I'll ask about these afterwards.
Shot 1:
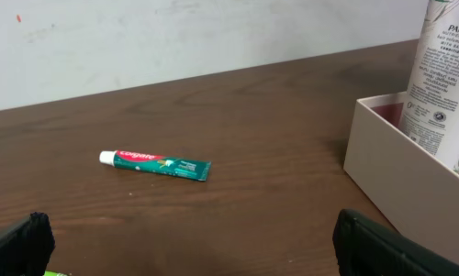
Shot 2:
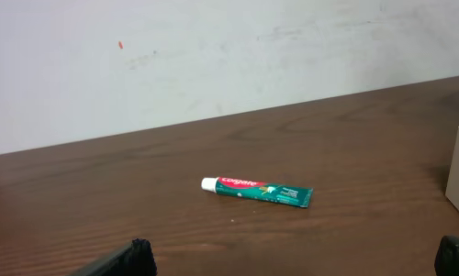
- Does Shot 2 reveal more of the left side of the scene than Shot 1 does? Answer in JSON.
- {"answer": "yes"}
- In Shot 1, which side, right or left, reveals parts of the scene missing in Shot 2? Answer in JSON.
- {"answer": "right"}
